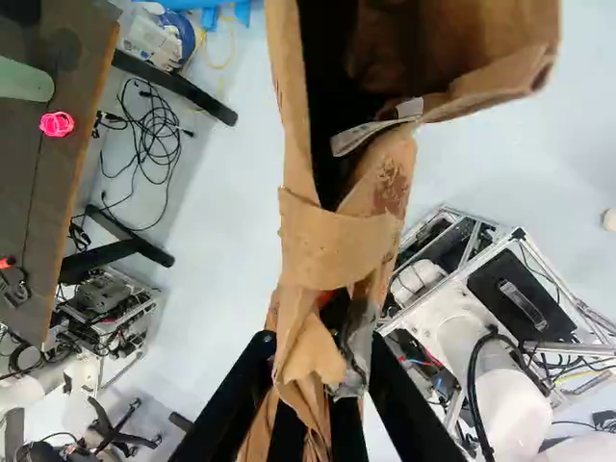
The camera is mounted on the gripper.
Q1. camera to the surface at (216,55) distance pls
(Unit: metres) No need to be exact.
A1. 1.02 m

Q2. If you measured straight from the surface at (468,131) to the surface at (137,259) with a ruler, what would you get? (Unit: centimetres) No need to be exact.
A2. 188 cm

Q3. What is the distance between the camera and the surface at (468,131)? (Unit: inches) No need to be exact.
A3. 38 in

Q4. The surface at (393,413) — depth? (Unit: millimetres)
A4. 97 mm

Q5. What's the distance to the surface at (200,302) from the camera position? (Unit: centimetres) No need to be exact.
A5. 140 cm

